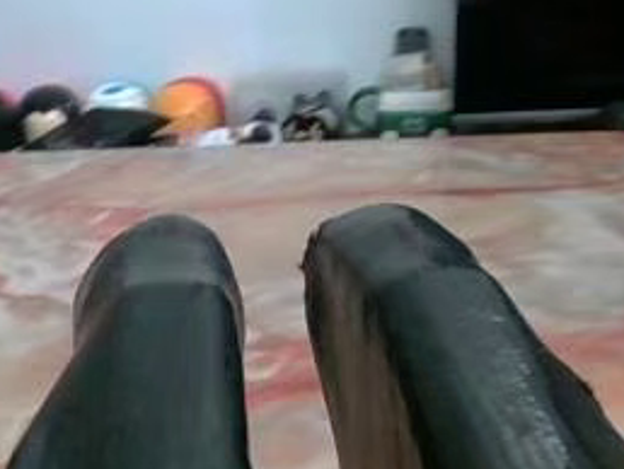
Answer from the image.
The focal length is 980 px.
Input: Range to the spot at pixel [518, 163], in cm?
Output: 84.5 cm.
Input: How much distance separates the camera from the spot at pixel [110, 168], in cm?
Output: Around 86.5 cm.
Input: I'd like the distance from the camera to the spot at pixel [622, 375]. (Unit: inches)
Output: I'd say 18.8 in.
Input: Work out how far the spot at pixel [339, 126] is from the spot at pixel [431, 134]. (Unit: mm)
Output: Looks like 130 mm.
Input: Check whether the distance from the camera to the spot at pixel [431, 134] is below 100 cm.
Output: no
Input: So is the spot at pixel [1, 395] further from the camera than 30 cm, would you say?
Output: yes
